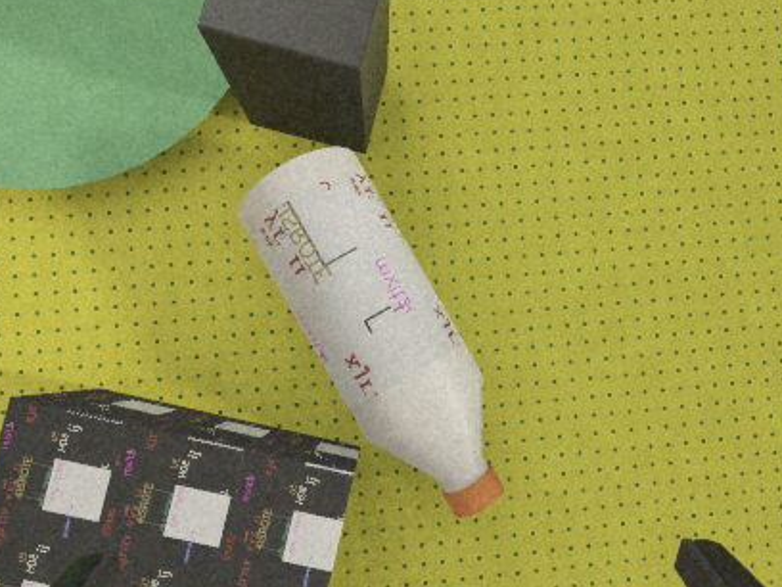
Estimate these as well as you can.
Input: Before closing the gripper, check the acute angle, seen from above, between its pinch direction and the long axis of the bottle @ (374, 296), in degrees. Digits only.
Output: 61
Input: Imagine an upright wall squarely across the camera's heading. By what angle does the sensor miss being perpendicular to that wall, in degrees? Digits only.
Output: 8
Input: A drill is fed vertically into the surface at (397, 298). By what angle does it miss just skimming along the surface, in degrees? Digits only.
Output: 67
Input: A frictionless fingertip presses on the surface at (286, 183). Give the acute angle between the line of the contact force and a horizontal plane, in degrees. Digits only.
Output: 82
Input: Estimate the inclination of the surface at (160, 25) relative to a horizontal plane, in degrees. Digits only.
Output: 2
